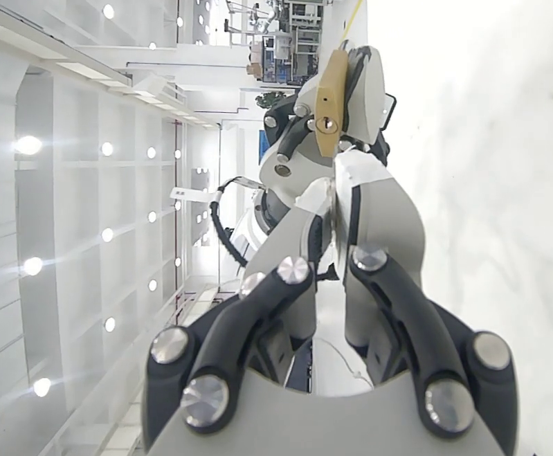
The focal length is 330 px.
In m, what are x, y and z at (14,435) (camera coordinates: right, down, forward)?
(-2.342, 1.854, 3.322)

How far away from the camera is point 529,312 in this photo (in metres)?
0.213

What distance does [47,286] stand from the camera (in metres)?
3.644

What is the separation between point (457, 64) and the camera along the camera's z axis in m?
0.271

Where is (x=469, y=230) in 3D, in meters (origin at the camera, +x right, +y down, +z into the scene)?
(0.170, 0.002, 0.277)

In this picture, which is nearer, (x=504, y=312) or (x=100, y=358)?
(x=504, y=312)

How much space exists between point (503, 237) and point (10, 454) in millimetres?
4411

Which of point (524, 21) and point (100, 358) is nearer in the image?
point (524, 21)

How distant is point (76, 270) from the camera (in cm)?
402.9

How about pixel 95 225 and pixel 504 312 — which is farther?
pixel 95 225

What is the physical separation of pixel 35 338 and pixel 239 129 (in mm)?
4028

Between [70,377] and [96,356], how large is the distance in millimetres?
416

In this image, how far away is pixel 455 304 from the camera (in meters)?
0.316

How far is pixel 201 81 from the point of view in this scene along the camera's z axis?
454.3 centimetres

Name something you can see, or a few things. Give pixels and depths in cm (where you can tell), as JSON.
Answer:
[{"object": "key", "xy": [332, 223]}, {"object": "lock", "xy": [328, 111], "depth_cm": 19.8}]

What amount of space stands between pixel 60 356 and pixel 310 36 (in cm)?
528.9

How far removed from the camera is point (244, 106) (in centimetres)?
577.4

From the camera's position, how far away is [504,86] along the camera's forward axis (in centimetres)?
21.0
